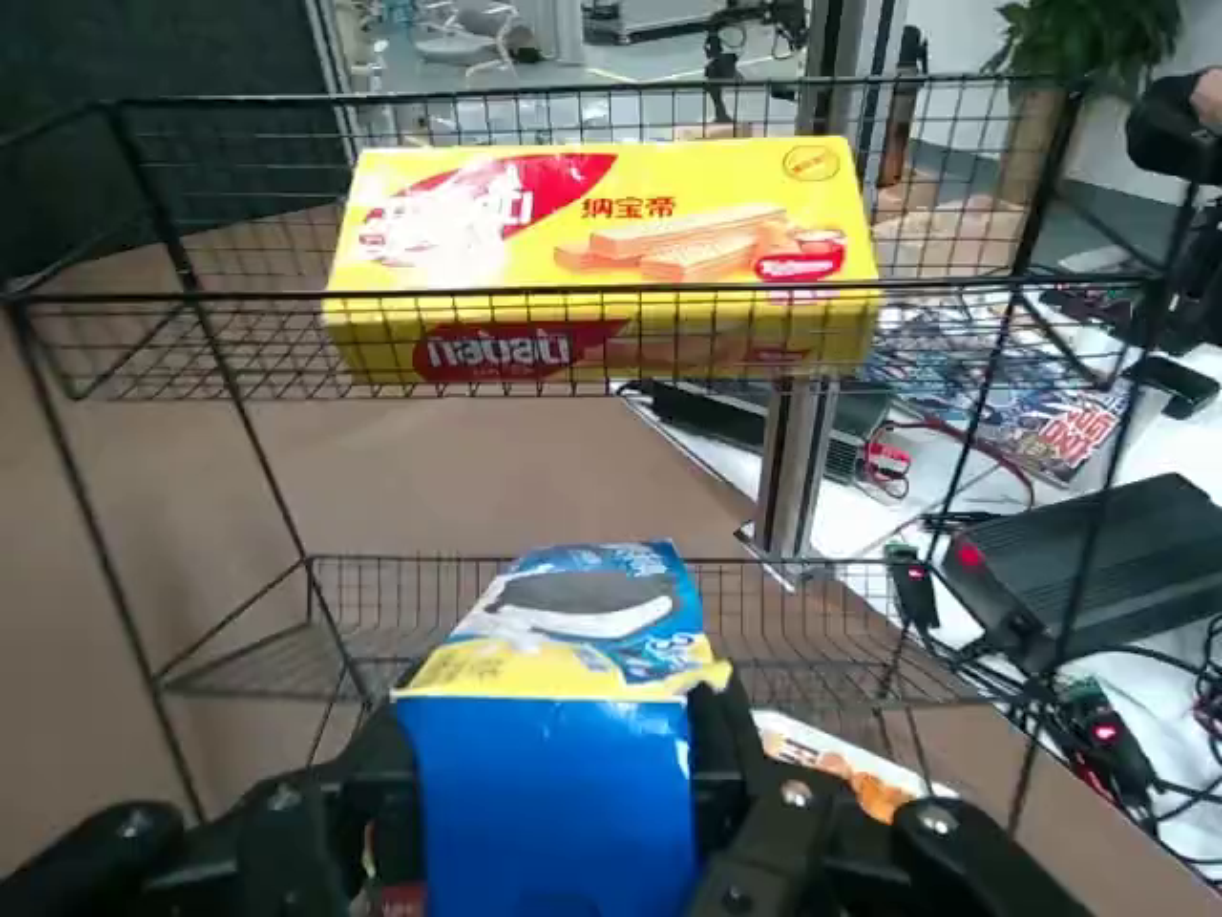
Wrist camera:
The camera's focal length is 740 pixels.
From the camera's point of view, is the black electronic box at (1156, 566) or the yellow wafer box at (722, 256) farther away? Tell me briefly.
The black electronic box is further.

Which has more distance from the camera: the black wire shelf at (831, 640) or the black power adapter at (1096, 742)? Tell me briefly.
It would be the black wire shelf.

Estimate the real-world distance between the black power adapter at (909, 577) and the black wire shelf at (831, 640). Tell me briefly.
That's roughly 4.0 inches.

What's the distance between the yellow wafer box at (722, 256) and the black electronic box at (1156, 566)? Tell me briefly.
~21.5 inches

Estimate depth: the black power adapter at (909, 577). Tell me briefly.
The depth is 25.9 inches.

